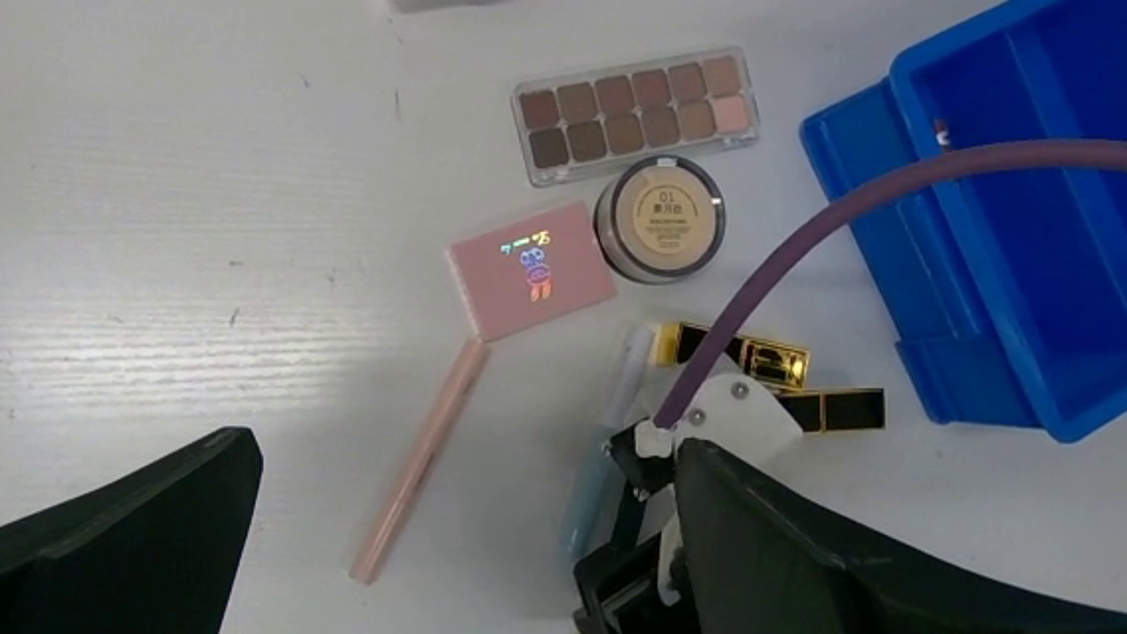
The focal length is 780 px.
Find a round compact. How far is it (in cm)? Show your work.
Position in the image: (662, 212)
Edges: (595, 219), (723, 219)
Apparent span = 723 - 595 = 128 px
True span: about 6.6 cm
Distance = focal length * true span / apparent span = 780 * 6.6 / 128 = 40.2 cm
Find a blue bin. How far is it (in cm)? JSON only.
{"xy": [1036, 317], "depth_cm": 44.4}
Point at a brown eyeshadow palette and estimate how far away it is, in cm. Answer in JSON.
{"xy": [587, 123], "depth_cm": 40.3}
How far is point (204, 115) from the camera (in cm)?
37.4
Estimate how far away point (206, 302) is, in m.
0.37
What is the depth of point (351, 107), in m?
0.39
